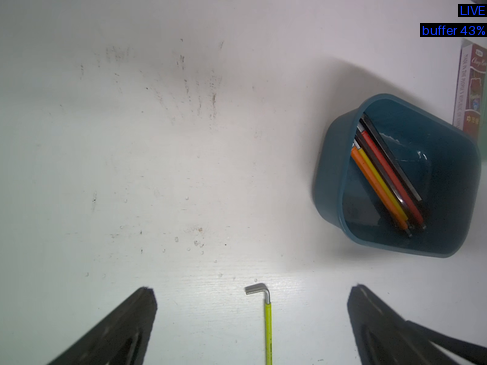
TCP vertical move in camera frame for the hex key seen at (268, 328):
Down
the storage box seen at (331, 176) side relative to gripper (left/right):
Right
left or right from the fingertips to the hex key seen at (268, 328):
Right
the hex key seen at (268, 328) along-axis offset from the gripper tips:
0.097m
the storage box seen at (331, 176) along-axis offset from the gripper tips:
0.156m
